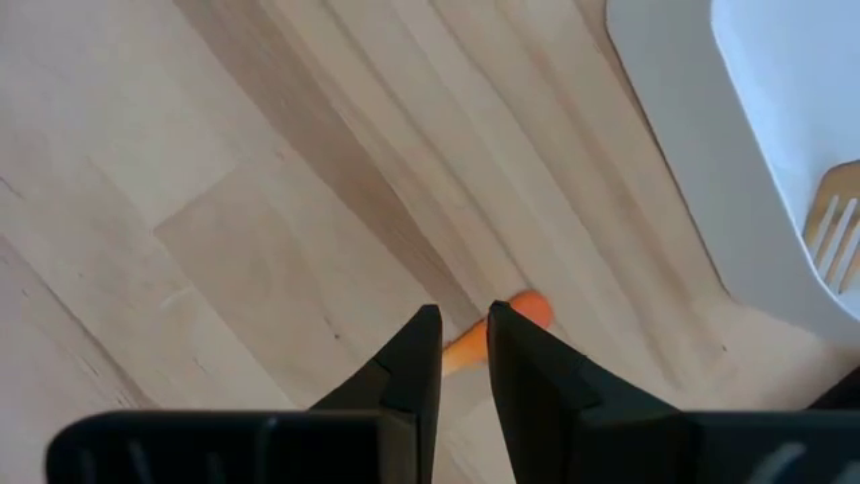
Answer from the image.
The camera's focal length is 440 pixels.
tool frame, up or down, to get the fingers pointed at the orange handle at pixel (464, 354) Down
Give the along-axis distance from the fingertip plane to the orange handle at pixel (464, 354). Around 7 centimetres
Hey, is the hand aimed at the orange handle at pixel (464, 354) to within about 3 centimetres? No
